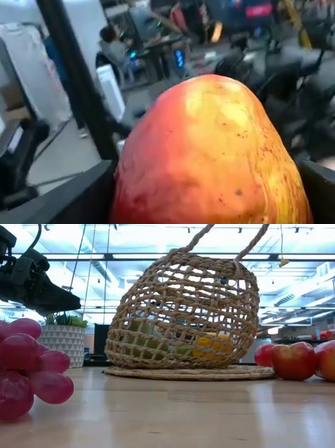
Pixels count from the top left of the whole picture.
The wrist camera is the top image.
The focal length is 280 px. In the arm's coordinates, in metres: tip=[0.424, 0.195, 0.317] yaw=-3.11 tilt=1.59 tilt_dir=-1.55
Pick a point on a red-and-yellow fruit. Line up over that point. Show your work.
Red-and-yellow fruit: at (206, 181)
Spot straight below the gripper: (210, 172)
Offset right in the picture ≈ -0.001 m
Offset up in the picture ≈ -0.031 m
Picture right, in the arm's axes = (cos(yaw), sin(yaw)) = (cos(-3.11), sin(-3.11)) = (-1.000, -0.032)
Picture up, in the arm's axes = (-sin(yaw), cos(yaw)) = (0.032, -1.000)
Move = offset right × picture right + offset up × picture up = -0.001 × (-1.000, -0.032) + (-0.031) × (0.032, -1.000) = (0.000, 0.031) m
Goal = tip + move = (0.424, 0.195) + (0.000, 0.031) = (0.424, 0.226) m
Distance to move = √(0.000² + 0.031²) = 0.031 m
Lined up before the move (within 0.02 m)? 0.031 ≥ 0.02, so no
